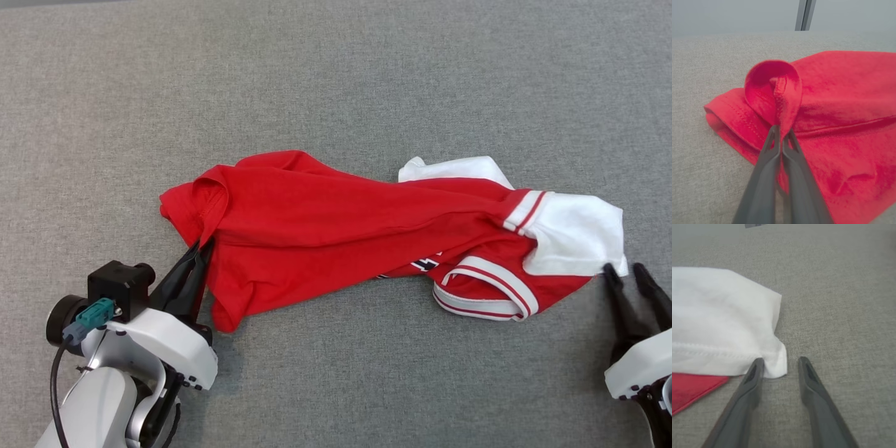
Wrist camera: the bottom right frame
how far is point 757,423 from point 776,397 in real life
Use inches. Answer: 0.7 inches
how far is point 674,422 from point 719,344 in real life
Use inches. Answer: 2.1 inches
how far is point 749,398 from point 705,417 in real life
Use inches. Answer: 1.4 inches
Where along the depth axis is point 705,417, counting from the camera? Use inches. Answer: 3.3 inches
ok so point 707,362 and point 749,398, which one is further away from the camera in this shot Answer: point 707,362
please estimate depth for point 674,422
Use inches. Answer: 3.3 inches
